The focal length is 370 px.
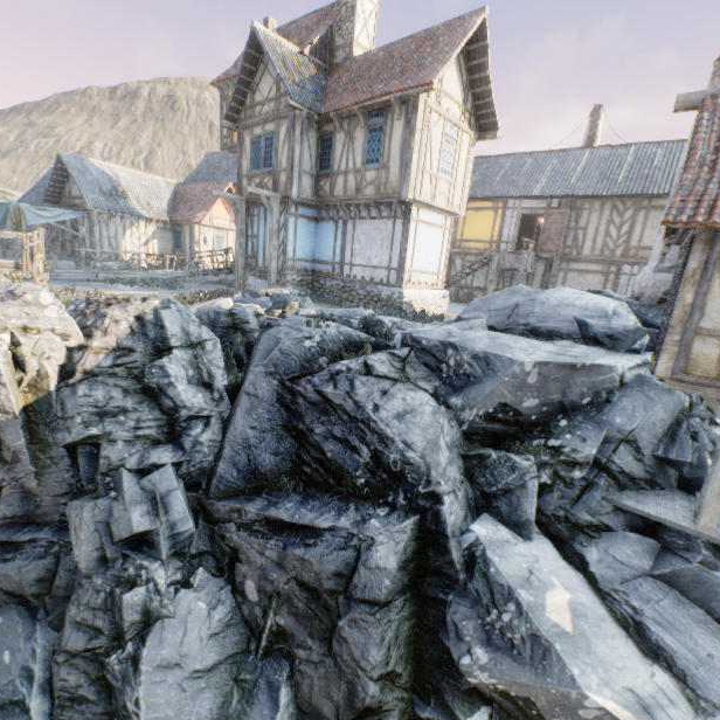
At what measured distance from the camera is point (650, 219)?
662 inches

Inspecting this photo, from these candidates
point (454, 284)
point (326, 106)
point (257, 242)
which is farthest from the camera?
point (454, 284)

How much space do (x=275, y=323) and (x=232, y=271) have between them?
38.9 feet

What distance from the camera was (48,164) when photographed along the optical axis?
247 feet

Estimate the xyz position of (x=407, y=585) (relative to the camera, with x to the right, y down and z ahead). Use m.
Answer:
(0.92, 4.40, 7.39)

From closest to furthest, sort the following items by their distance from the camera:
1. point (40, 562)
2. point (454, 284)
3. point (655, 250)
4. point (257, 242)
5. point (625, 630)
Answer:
point (40, 562), point (625, 630), point (655, 250), point (257, 242), point (454, 284)

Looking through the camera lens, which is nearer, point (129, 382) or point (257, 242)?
point (129, 382)

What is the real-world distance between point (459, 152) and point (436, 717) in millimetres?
16460

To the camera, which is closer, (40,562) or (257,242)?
(40,562)

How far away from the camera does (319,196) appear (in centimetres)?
1505

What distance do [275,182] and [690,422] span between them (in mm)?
15549

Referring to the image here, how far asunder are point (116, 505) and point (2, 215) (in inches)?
861

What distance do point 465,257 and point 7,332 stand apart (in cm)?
2051

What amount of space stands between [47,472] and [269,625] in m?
5.35

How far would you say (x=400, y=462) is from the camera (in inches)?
304

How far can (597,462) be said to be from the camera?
8908 millimetres

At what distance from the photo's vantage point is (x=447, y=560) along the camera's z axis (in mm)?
7442

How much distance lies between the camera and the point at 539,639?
672 cm

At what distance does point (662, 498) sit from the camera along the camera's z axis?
9029 mm

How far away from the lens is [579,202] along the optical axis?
18.3m

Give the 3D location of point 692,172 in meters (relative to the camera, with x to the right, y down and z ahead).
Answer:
(6.69, -3.78, 7.54)

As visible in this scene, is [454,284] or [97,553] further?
[454,284]

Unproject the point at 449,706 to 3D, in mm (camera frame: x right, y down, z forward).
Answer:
(1797, 6967, 7639)
